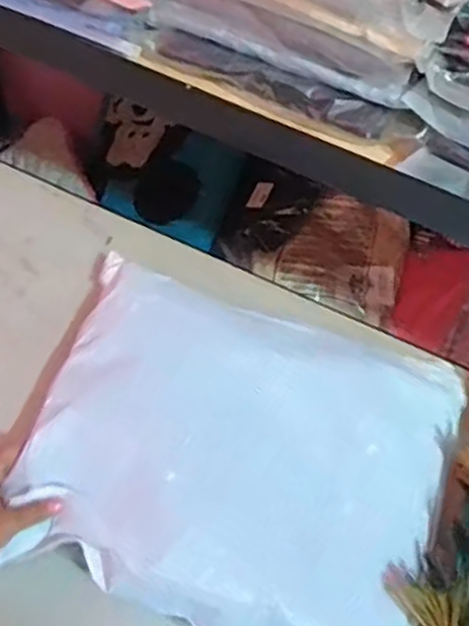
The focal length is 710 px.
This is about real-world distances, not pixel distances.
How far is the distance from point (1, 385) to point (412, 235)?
756 mm

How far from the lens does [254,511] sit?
59.9 centimetres

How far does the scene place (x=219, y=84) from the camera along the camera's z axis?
0.72 meters

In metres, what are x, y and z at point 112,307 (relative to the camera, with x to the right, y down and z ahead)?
(-0.122, -0.005, 0.708)

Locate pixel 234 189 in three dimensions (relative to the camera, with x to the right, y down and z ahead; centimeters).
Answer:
(0.0, -20.6, 119.1)

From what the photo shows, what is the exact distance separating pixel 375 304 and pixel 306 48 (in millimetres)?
552

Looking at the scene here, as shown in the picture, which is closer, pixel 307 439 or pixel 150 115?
pixel 307 439

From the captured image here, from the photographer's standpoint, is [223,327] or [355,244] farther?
[355,244]

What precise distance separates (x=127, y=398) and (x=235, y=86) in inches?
13.06

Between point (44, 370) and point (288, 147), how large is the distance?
0.64 m

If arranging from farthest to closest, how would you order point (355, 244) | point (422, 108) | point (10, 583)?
point (355, 244) > point (422, 108) > point (10, 583)

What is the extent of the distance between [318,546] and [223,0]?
51.0cm

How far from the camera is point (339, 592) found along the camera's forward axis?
58.6cm

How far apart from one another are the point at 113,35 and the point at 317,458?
1.504 feet

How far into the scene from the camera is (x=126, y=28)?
714mm

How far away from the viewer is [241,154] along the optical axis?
3.961 ft

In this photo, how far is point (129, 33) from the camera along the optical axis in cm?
71.5

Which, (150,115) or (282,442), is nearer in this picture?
(282,442)

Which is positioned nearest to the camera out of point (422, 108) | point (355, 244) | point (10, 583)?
point (10, 583)

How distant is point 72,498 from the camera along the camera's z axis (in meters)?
0.60

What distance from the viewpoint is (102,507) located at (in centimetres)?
59.7

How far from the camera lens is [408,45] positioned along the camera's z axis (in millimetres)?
629

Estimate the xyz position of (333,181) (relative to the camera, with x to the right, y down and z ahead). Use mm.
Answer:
(169, -223, 1212)
